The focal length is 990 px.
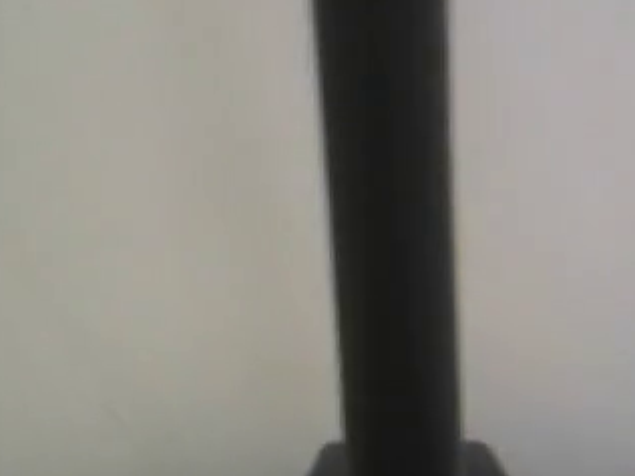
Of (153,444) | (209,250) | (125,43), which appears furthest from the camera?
(153,444)

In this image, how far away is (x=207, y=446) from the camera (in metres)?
0.842

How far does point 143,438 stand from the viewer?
85.4 cm

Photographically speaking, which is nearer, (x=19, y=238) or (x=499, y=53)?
(x=499, y=53)

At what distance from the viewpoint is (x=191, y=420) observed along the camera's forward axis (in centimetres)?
83.2

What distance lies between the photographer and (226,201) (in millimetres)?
719

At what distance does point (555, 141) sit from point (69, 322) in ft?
1.346

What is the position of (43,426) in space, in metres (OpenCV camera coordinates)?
(-0.235, 0.163, 0.873)

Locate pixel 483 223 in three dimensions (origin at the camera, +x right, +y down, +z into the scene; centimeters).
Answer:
(11.6, -1.0, 68.7)

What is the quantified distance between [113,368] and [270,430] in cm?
13.7

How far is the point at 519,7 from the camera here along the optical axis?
23.93 inches

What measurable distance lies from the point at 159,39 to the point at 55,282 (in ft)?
0.751

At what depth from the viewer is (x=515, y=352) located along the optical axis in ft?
2.409

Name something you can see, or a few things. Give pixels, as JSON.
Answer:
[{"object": "brush", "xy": [384, 179]}]

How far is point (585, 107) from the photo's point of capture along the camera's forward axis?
63.1cm

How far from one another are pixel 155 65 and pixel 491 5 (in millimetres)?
227

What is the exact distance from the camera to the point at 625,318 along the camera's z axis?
0.701 m

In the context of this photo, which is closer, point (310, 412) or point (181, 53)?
point (181, 53)
